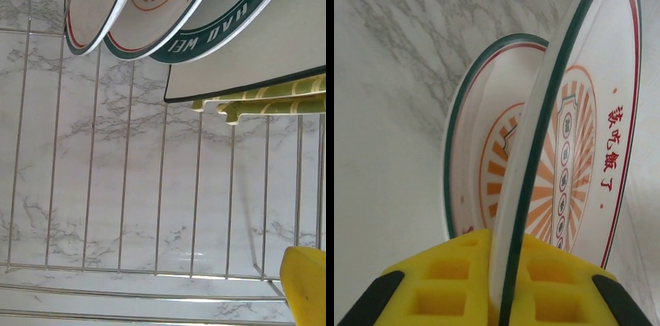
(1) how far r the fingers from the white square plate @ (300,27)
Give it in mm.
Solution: 149 mm
